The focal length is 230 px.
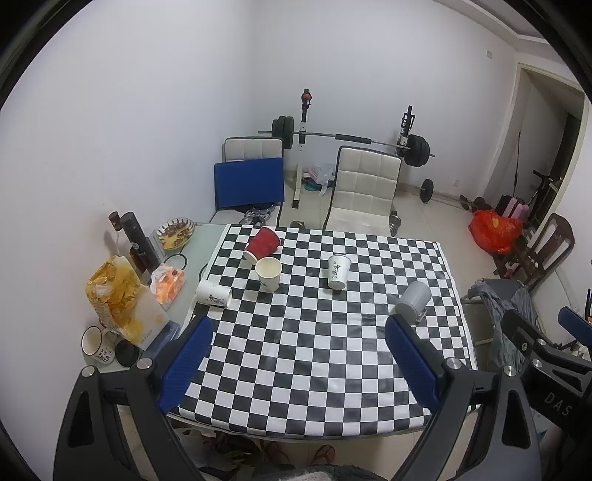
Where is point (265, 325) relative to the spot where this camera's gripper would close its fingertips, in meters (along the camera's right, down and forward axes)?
(-0.084, 0.170, 0.463)

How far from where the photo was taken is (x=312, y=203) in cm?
223.5

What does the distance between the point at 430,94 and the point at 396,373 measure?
2.527 metres

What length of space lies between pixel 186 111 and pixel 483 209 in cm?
315.5

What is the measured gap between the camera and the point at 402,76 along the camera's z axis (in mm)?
1577

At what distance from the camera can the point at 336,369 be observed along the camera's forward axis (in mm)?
511

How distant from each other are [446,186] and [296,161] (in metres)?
1.942

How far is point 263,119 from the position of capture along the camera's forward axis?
2.064 m

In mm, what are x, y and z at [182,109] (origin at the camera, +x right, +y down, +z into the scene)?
(-522, -648, 802)

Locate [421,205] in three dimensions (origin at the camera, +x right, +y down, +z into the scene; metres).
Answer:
(1.487, -0.530, 2.367)

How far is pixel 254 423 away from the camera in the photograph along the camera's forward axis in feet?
1.328

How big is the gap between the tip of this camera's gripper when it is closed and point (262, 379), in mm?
460

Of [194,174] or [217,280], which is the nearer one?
[217,280]

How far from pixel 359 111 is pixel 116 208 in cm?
223.9

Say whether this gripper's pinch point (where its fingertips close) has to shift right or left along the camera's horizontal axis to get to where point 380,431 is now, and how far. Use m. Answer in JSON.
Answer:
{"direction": "right", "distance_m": 0.203}

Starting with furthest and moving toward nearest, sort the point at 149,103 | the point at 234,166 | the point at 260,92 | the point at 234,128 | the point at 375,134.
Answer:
the point at 375,134 > the point at 260,92 > the point at 234,128 > the point at 234,166 > the point at 149,103

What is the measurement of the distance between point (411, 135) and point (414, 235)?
98.5cm

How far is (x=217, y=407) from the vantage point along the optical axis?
0.423m

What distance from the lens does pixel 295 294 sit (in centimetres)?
66.5

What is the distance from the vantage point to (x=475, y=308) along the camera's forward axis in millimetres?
1403

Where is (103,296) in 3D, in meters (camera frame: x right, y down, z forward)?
(-0.410, 0.097, 0.345)

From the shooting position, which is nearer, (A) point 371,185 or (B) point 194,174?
(B) point 194,174

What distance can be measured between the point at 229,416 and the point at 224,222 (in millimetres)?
1120

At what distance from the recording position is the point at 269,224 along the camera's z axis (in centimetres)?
133.8

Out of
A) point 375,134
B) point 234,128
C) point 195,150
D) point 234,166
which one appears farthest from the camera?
point 375,134

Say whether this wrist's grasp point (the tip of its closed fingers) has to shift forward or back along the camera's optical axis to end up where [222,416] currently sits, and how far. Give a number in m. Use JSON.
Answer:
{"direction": "forward", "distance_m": 0.278}

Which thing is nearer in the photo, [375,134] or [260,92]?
[260,92]
